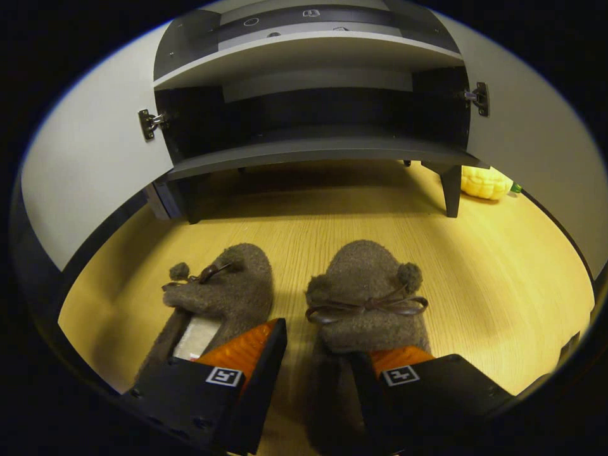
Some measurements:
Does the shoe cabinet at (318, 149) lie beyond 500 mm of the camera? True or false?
false
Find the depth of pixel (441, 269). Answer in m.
0.192 m from the camera.
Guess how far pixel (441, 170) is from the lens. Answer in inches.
9.5 in, roughly.
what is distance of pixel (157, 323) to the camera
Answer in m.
0.180 m.
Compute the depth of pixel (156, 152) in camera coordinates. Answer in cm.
Close to 23.4 cm.
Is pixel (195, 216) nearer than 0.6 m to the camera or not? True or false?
true
